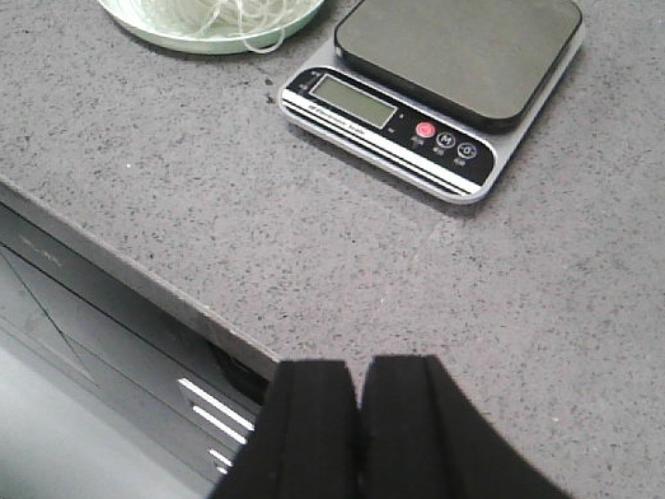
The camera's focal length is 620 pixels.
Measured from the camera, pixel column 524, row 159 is 41.1 centimetres away.
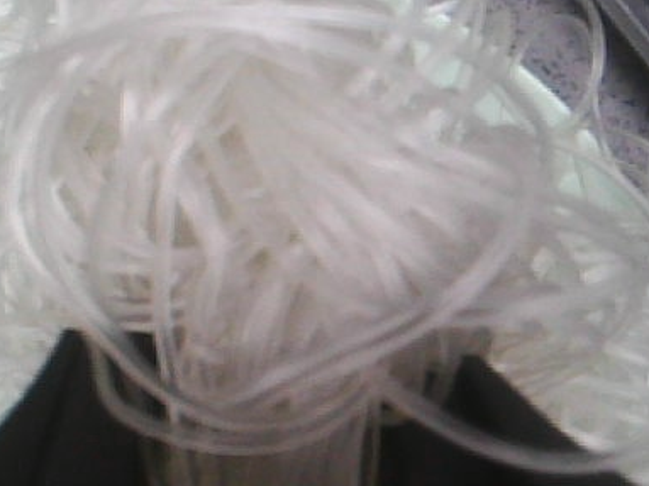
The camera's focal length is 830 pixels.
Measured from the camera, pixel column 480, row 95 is 16.9 centimetres away.
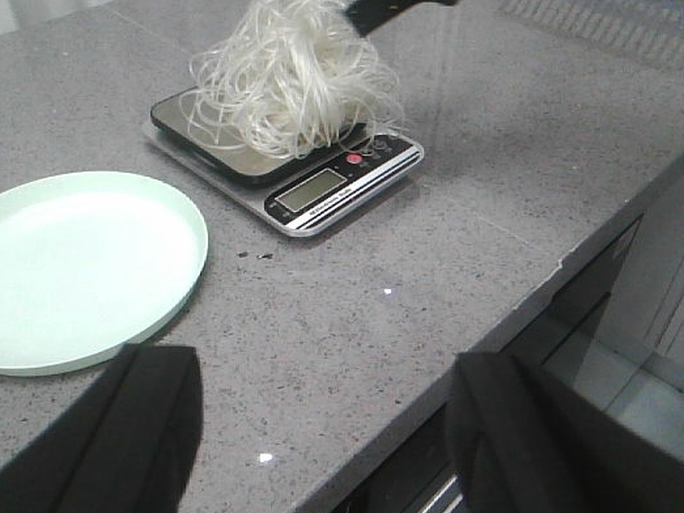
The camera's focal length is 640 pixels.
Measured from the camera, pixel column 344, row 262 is 44.4 centimetres away.
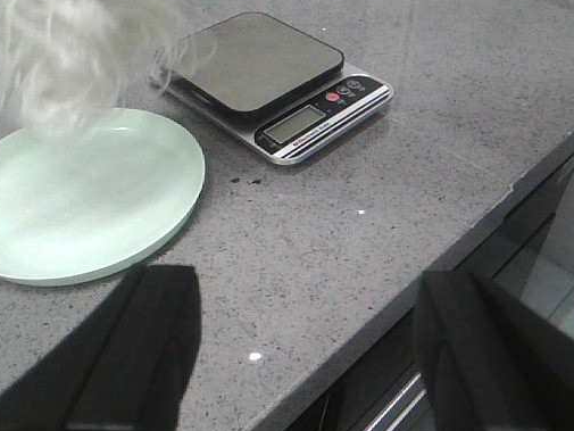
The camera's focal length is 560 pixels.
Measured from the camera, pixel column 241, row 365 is 34.1 centimetres away.
